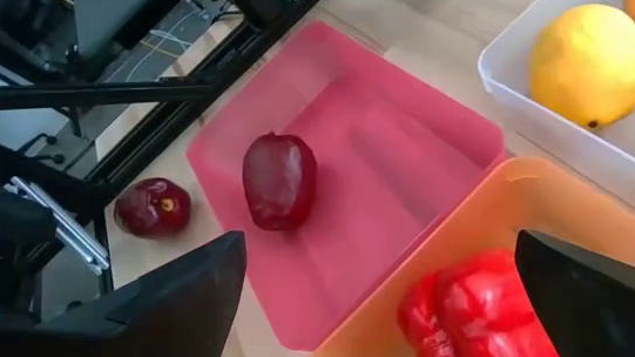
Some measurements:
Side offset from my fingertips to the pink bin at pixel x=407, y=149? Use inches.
Right: 1.5 in.
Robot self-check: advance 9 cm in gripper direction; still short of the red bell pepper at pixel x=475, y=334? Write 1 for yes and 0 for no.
0
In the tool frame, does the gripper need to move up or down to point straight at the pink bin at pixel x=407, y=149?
Down.
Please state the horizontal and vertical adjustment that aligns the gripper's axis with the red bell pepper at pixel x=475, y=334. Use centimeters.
Right: 4.5 cm, down: 6.8 cm.
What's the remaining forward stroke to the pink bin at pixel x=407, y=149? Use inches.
Approximately 8.9 in.
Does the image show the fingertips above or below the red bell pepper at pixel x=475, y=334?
Above.
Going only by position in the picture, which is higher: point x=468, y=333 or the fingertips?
The fingertips.
